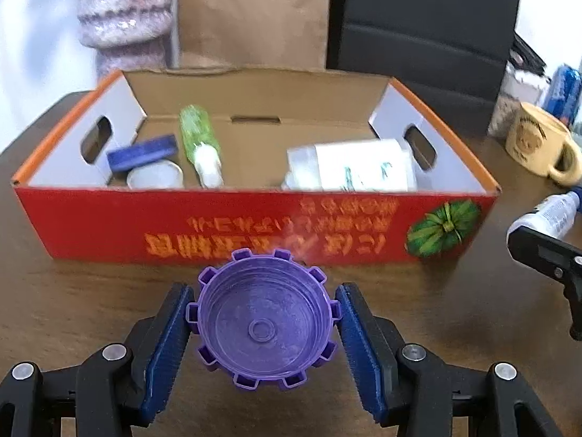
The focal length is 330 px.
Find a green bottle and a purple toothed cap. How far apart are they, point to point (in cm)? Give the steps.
Green bottle: at (202, 148), depth ≈ 27.3 cm
Purple toothed cap: at (264, 313), depth ≈ 10.7 cm
Offset in the image plane ≈ 9.9 cm
Depth offset = 27.3 - 10.7 = 16.6 cm
Distance = sqrt(offset in the image plane^2 + depth offset^2) = sqrt(9.9^2 + 16.6^2) = 19.3 cm
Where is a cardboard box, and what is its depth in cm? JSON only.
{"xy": [264, 112], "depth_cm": 37.2}
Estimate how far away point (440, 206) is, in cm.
18.1
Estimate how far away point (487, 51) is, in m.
0.325
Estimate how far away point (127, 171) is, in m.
0.280
